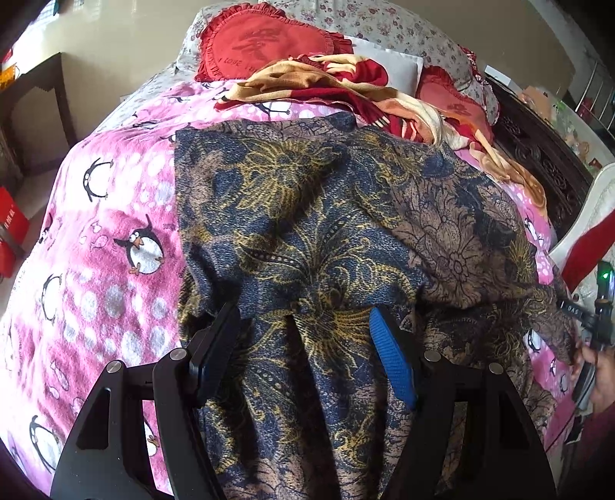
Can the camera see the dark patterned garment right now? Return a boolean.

True

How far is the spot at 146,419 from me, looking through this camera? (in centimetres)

10.2 cm.

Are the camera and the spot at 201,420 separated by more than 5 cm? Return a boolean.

True

